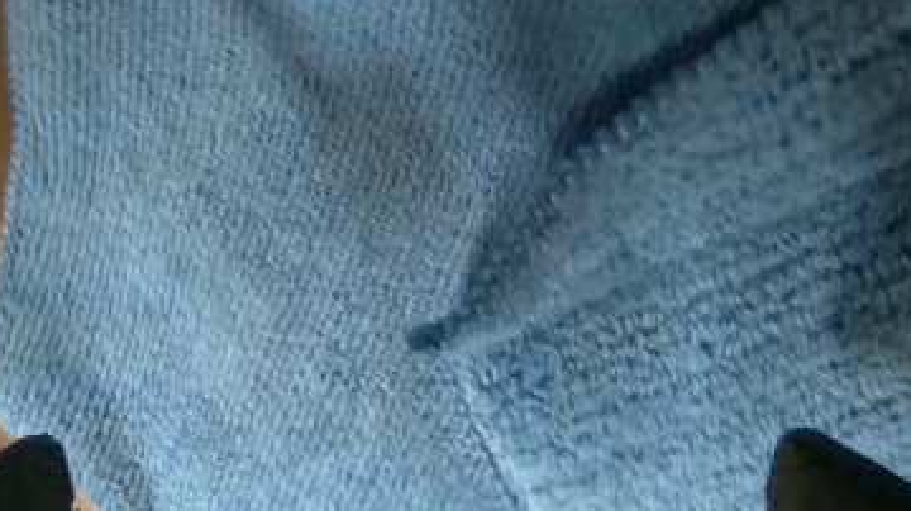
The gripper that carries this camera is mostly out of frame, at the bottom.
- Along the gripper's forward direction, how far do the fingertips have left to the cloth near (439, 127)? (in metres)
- 0.053 m
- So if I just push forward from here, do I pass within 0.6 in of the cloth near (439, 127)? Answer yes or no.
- no
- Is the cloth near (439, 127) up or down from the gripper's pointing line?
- up
